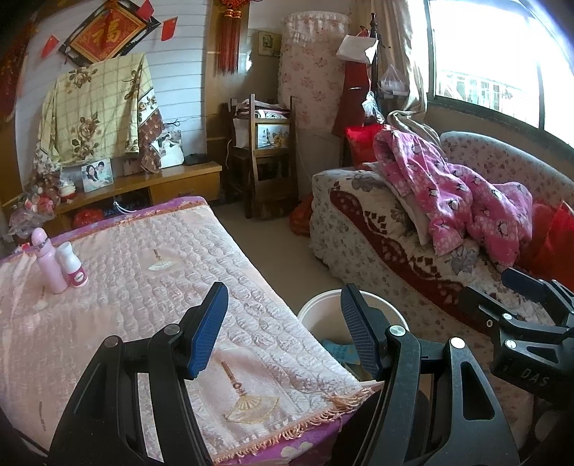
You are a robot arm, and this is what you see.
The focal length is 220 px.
> Which is nearest the camera out of the table located at column 118, row 287 and the spot at column 188, row 58?
1) the table located at column 118, row 287
2) the spot at column 188, row 58
1
> From where this photo was taken, how far away is the spot at column 238, row 56?
1) 76 centimetres
2) 254 centimetres
3) 139 centimetres
4) 464 centimetres
3
> Please tell me the depth of the spot at column 209, row 147 as seen from the camera.
1) 167 centimetres
2) 83 centimetres
1
> Depth-wise, how much farther is the spot at column 422, row 80 than the embroidered fan motif located at column 250, row 407?
1) 88 centimetres
2) 56 centimetres
1
> How much is the distance from the table located at column 118, row 287 to the embroidered fan motif located at column 250, row 407?
1) 38 centimetres
2) 24 centimetres
3) 58 centimetres
4) 16 centimetres
1
> distance from camera to the spot at column 193, row 59?
1) 253 centimetres
2) 124 centimetres
3) 516 centimetres
4) 1055 centimetres
2
> Looking at this photo, what's the depth of the spot at column 380, row 372?
1) 3 centimetres
2) 6 centimetres
2
> How far does the spot at column 209, row 147 sit from the spot at column 422, row 80?
1) 17 centimetres
2) 82 centimetres
3) 38 centimetres
4) 179 centimetres
4
